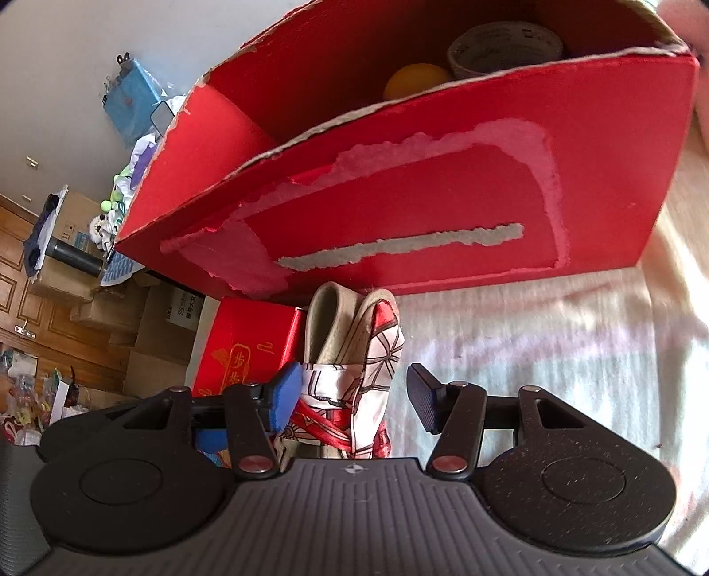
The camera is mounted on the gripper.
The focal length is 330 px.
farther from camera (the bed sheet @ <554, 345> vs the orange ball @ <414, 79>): The orange ball.
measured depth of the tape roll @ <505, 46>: 18 centimetres.
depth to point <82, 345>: 174 centimetres.
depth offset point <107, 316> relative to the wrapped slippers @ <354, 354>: 81 centimetres.
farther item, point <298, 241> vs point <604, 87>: Point <298, 241>.
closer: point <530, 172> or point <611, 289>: Point <530, 172>.
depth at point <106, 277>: 69 centimetres.
